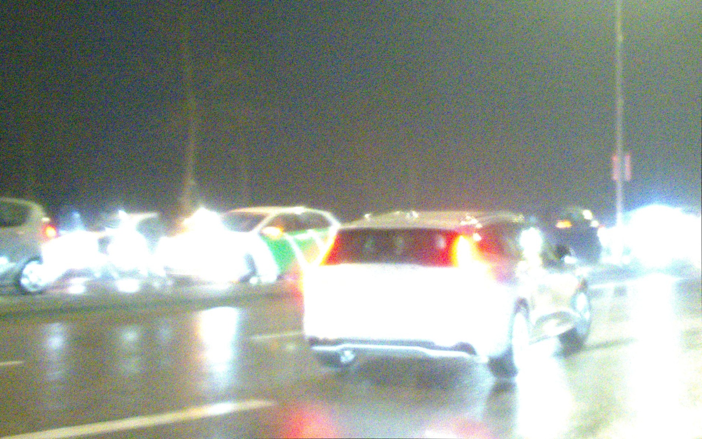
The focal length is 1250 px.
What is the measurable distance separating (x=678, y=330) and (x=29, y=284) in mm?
9870

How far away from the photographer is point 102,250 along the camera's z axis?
1009 inches

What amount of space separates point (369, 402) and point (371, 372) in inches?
51.9

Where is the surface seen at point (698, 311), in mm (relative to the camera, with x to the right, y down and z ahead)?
(5093, 1392, 18263)

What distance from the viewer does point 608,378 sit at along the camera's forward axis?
11.0 m

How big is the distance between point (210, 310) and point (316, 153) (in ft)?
118

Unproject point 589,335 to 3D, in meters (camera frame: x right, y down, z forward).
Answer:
(2.55, 1.27, 13.27)

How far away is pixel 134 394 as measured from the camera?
32.0ft

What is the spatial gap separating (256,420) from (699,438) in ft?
9.96

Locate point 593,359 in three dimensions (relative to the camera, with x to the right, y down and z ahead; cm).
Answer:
(247, 145, 1264)

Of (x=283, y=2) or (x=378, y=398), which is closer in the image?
(x=378, y=398)

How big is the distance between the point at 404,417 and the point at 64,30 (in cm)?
4018

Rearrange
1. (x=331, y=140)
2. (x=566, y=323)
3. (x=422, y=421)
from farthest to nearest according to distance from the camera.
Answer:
(x=331, y=140) > (x=566, y=323) > (x=422, y=421)

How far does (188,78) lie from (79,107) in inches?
349

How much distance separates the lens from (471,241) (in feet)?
32.9

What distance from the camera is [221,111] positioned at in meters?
40.7

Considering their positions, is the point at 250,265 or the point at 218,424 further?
the point at 250,265

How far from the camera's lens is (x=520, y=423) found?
349 inches

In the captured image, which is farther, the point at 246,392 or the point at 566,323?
the point at 566,323

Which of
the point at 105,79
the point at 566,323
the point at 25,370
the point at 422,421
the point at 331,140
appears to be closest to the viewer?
the point at 422,421

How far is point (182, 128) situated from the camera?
39.1m

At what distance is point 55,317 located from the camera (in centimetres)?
1594

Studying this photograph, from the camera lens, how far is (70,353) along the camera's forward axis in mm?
12279
